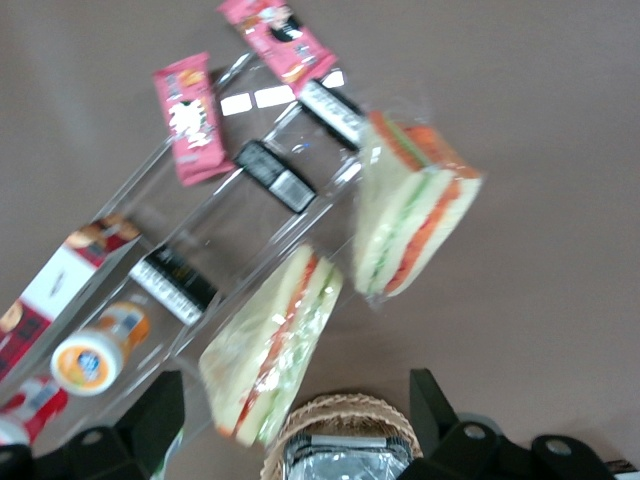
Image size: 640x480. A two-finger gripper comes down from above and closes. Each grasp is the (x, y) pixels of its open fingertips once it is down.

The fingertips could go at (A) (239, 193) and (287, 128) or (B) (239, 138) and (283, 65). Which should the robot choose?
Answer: A

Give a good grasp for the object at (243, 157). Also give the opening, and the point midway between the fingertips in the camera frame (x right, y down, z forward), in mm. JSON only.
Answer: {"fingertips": [[262, 196], [298, 153]], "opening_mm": 52, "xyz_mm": [-41, -60, 354]}

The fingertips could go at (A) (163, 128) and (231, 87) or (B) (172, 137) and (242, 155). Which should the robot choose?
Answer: A

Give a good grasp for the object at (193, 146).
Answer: [[163, 137], [239, 113]]

